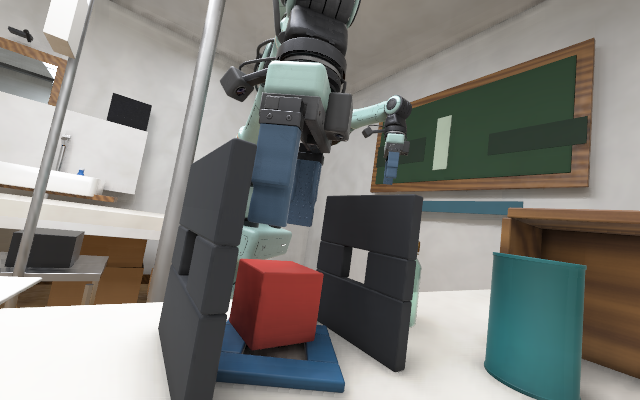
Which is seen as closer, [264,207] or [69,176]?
[264,207]

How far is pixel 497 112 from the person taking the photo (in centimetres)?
185.7

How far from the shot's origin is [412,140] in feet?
7.90

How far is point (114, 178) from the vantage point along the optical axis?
2.32 m

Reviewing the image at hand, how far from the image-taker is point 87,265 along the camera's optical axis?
1.16 m

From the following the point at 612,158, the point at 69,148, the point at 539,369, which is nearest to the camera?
the point at 539,369

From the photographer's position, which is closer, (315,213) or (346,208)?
(346,208)

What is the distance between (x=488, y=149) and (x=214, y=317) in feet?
7.12

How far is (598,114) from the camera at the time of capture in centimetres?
151.1

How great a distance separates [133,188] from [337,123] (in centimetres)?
277.2

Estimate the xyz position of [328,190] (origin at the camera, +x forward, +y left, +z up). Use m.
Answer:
(3.509, -0.114, 0.127)

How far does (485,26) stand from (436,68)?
45.4cm

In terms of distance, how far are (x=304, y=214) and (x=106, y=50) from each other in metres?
3.23

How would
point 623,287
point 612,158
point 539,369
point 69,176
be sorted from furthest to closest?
point 69,176
point 612,158
point 623,287
point 539,369

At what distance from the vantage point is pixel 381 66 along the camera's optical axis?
110.84 inches

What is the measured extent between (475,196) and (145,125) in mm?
2953

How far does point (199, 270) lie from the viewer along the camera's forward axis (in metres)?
0.15

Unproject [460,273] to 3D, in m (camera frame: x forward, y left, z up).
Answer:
(1.967, -1.055, -0.552)

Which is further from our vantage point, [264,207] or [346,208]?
[346,208]

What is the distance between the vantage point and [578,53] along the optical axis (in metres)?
1.56

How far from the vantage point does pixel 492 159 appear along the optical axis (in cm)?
182.9

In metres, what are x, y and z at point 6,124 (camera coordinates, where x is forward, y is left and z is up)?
(1.955, 2.341, 0.564)

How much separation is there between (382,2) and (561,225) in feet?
7.71
